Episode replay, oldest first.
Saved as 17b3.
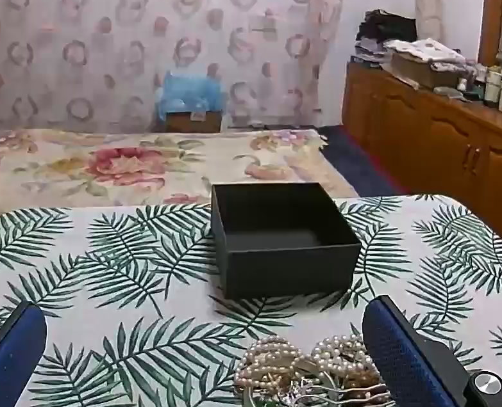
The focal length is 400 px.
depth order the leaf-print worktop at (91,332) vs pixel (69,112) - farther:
Pixel (69,112)
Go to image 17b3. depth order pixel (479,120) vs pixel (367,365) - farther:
Pixel (479,120)
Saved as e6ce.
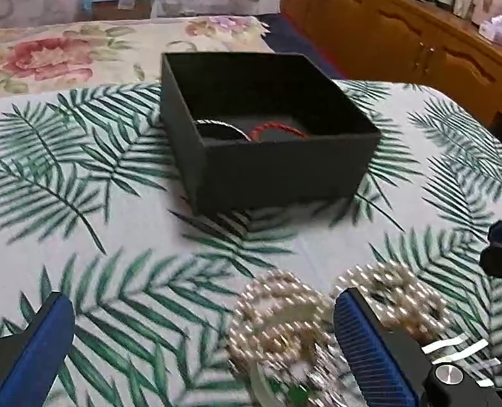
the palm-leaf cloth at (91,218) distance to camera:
9.1 in
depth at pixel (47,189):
9.5 in
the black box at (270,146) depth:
8.9 in
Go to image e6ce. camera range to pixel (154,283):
8.1 in
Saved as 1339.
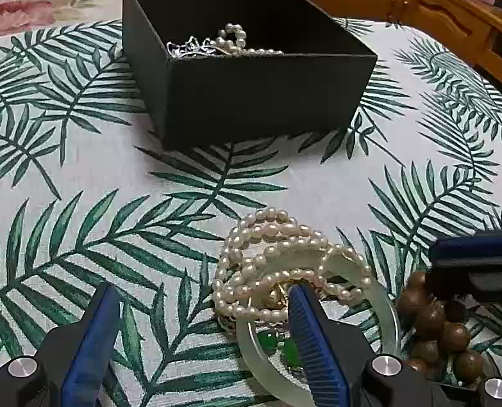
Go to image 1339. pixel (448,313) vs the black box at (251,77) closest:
Pixel (448,313)
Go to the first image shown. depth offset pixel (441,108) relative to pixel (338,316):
50.1 in
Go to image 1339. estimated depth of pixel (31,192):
6.7 in
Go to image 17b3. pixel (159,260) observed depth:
15.9 in
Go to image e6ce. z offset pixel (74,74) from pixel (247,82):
23.8 in
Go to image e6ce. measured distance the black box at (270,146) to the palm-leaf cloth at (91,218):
4.6 in
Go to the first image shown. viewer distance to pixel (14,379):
3.1 in
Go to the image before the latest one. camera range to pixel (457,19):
55.0 in
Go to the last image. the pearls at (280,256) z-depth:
6.5 in
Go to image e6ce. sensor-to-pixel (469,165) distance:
14.5 in
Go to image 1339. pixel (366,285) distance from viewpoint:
6.5 in
